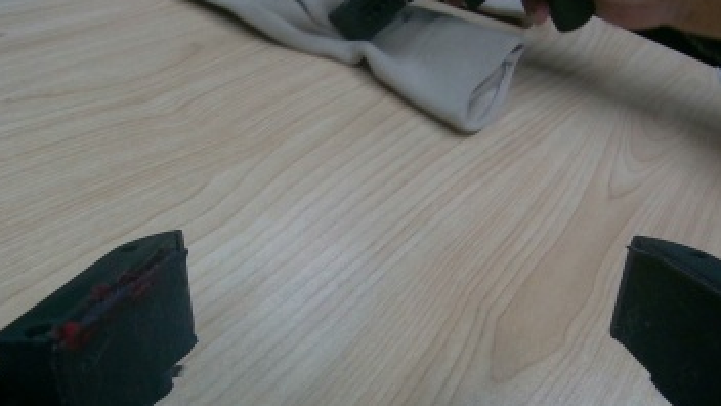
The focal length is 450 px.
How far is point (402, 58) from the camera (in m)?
0.255
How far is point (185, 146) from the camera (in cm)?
19.3
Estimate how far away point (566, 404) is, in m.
0.141
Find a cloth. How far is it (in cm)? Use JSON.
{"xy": [443, 58], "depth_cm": 25.1}
